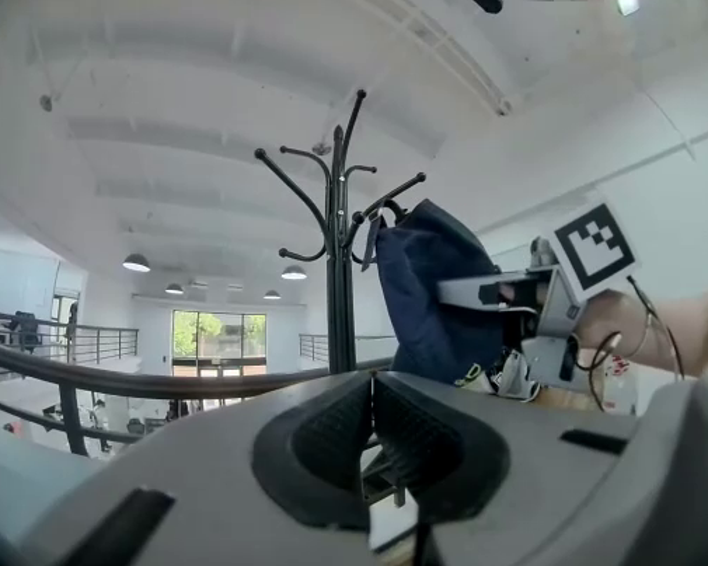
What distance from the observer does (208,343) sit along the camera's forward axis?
18.589 feet

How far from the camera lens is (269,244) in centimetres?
511.8

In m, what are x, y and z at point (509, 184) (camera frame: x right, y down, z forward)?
(1.763, -1.103, 1.892)

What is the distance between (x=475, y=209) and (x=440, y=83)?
157.2 cm

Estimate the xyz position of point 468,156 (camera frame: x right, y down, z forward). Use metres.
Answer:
(1.509, -1.665, 2.273)

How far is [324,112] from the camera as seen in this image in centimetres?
212.4

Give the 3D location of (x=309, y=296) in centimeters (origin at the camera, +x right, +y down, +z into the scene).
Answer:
(-148.0, 44.8, 695.1)

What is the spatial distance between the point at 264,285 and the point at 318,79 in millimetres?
5718

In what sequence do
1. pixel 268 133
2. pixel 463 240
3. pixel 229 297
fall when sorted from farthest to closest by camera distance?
pixel 229 297 → pixel 268 133 → pixel 463 240

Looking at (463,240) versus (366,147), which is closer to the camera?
(463,240)

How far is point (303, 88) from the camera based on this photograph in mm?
1771

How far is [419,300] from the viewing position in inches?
8.33

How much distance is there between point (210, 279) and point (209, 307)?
82.2 cm

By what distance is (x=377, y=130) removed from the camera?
2364 millimetres

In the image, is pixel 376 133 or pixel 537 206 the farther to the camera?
pixel 376 133

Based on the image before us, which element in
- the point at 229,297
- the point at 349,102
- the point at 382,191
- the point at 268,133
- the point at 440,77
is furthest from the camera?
the point at 229,297

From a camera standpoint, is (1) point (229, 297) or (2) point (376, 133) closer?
(2) point (376, 133)

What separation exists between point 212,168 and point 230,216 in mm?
1247

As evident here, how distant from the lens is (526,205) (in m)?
1.770

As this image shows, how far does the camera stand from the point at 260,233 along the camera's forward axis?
4.687 metres

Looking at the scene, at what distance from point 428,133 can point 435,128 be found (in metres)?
0.132

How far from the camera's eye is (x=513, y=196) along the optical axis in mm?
1877

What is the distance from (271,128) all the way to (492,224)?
121.33 inches
